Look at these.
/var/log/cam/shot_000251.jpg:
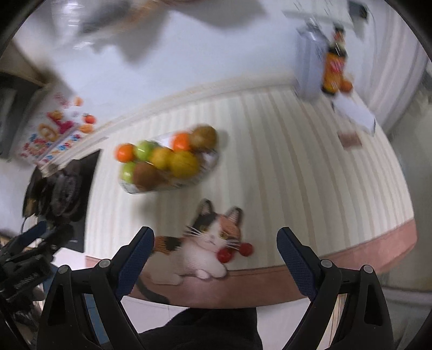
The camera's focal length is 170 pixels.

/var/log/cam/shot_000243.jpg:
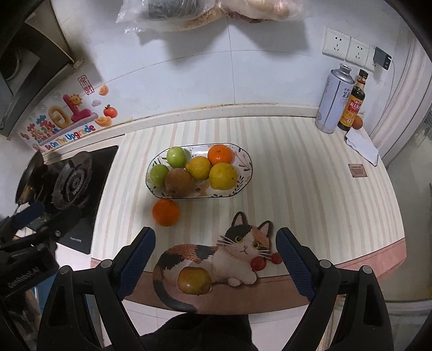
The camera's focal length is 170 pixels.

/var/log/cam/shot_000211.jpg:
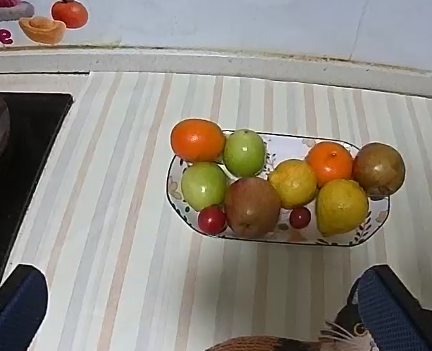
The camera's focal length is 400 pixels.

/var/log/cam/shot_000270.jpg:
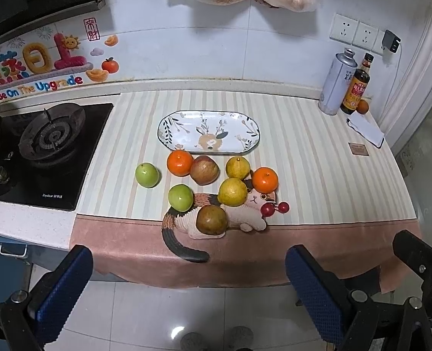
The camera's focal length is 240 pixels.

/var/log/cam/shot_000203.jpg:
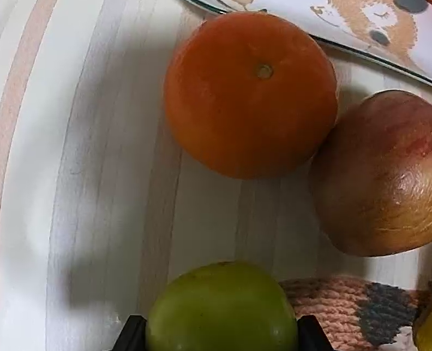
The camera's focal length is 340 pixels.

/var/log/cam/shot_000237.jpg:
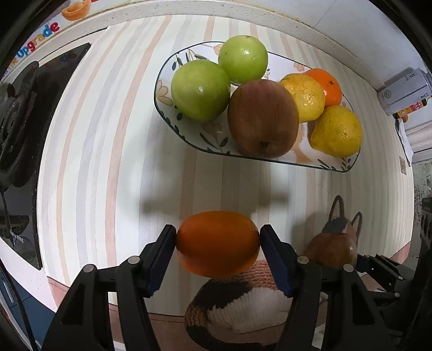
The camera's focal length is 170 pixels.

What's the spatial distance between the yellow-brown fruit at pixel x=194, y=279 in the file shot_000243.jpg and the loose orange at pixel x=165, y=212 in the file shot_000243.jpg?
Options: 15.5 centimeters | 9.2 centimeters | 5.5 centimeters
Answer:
15.5 centimeters
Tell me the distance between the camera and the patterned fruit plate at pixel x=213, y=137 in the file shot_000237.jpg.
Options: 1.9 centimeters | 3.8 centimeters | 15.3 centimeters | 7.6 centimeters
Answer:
15.3 centimeters
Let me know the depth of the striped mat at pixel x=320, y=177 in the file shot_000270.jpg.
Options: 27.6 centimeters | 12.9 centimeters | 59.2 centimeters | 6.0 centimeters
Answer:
59.2 centimeters
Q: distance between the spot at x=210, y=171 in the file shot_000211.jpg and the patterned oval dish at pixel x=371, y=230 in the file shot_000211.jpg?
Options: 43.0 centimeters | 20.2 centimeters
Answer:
20.2 centimeters
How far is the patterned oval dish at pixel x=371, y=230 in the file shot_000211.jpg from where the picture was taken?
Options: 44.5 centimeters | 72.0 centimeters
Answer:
44.5 centimeters
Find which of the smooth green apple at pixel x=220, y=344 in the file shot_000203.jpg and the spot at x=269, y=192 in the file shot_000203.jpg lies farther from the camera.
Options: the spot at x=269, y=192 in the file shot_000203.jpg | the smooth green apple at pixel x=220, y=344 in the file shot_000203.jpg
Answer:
the spot at x=269, y=192 in the file shot_000203.jpg
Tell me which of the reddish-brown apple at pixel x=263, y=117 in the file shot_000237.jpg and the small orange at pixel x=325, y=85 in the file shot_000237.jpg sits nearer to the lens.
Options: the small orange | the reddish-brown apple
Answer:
the reddish-brown apple
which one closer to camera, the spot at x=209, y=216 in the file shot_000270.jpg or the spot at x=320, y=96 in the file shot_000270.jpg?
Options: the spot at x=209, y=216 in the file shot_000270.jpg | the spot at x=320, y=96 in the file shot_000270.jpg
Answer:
the spot at x=209, y=216 in the file shot_000270.jpg
